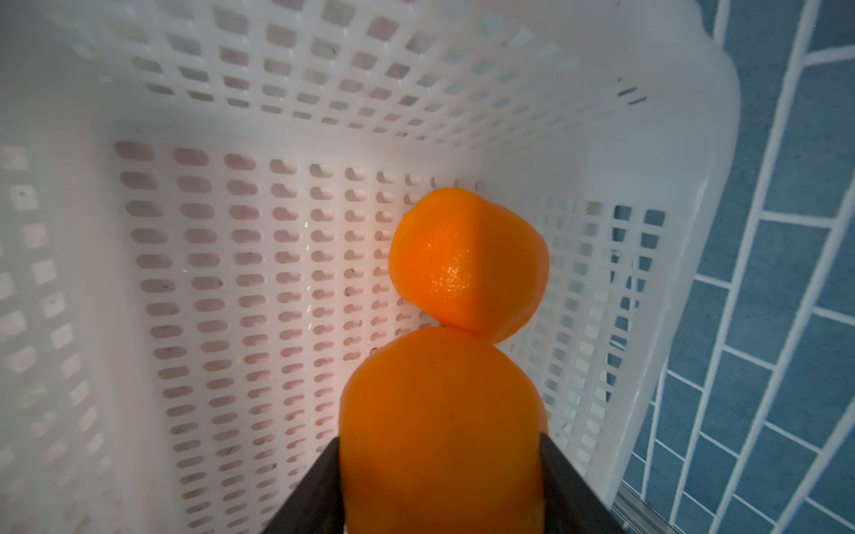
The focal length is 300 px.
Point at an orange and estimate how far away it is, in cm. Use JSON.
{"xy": [467, 254], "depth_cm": 12.4}
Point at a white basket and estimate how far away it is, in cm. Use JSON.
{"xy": [259, 228], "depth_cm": 14.3}
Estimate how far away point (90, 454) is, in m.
0.134
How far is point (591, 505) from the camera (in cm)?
6.6
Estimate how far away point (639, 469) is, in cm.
42.9
